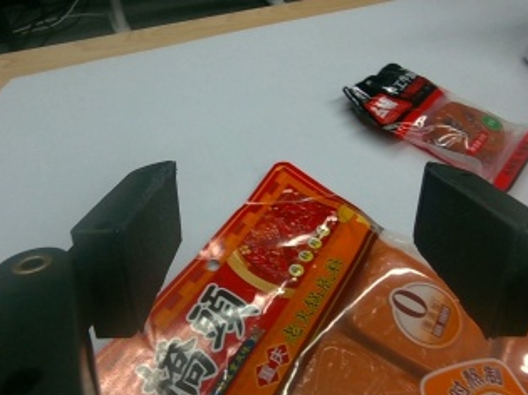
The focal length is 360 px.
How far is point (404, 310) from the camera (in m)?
0.191
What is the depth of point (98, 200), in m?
0.240
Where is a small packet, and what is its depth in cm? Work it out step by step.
Pixel: (485, 144)
Edge pixels: (364, 80), (527, 159)
Size in pixels = √((527 − 364)² + (159 − 80)²) = 181 px
Actual size ≈ 14.9 cm
Depth = focal length × actual size / size in pixels = 360 × 14.9 / 181 = 29.6 cm
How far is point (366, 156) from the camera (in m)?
0.289
